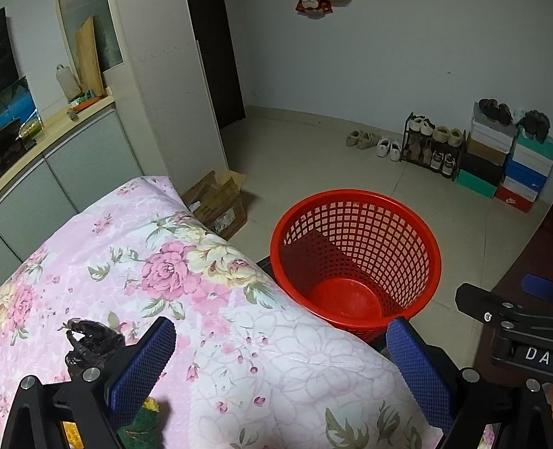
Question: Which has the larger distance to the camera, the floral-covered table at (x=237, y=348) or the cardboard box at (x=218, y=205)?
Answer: the cardboard box

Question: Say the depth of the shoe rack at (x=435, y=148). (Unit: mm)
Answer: 1406 millimetres

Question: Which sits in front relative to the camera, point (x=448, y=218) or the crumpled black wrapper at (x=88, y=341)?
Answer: the crumpled black wrapper at (x=88, y=341)

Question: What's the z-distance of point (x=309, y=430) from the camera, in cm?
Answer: 15.1 centimetres

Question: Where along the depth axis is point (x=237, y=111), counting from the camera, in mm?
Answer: 2350 millimetres

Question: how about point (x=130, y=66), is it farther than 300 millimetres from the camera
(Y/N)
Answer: Y

